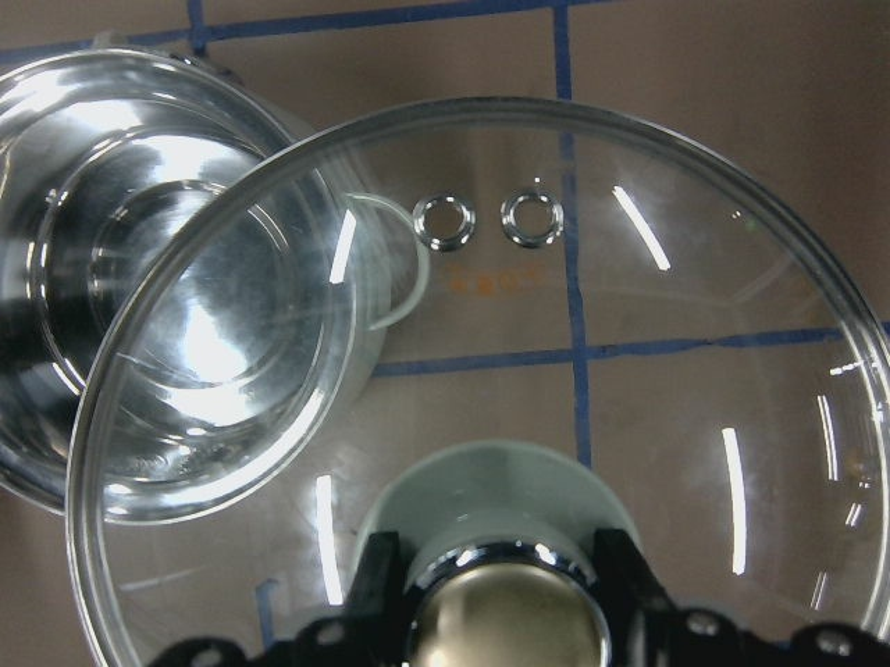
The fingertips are 29.7 cm off the table.
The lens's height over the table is 44.9 cm.
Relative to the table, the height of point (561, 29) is 0.0 cm.
